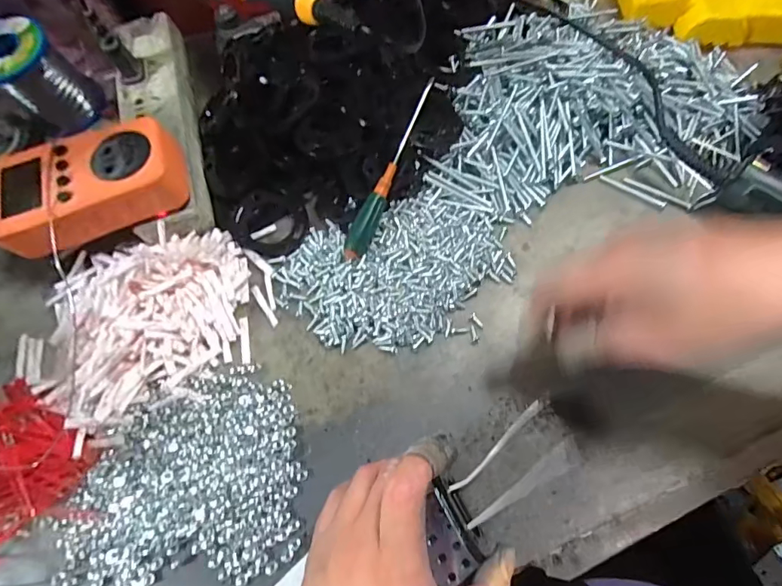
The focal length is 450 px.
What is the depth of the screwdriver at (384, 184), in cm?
33.8
